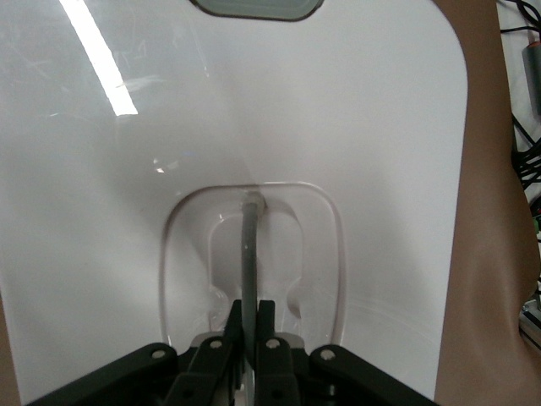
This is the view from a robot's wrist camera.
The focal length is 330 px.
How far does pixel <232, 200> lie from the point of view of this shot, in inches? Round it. Close to 7 in.
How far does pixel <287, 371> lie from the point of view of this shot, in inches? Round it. Close to 4 in.
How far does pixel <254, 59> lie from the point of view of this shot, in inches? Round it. Close to 6 in.
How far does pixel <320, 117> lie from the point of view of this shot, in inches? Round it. Close to 6 in.
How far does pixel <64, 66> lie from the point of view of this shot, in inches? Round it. Close to 6 in.
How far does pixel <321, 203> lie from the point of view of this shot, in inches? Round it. Close to 7 in.
